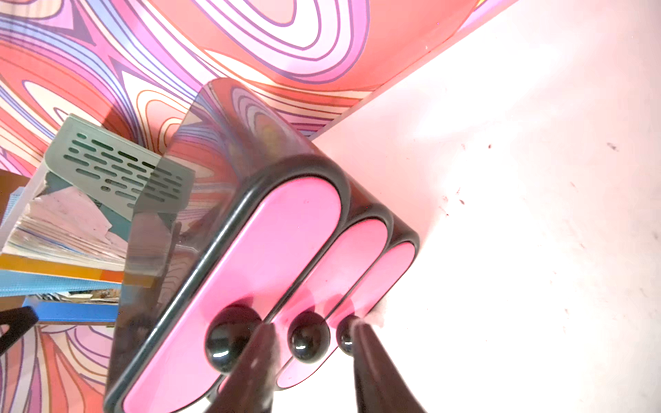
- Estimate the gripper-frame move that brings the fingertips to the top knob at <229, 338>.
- left: 1.8 inches; down: 0.7 inches; forward: 0.5 inches
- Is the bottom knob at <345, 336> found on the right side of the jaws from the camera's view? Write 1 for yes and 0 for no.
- 1
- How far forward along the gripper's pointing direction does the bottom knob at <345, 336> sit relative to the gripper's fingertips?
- approximately 2.7 inches
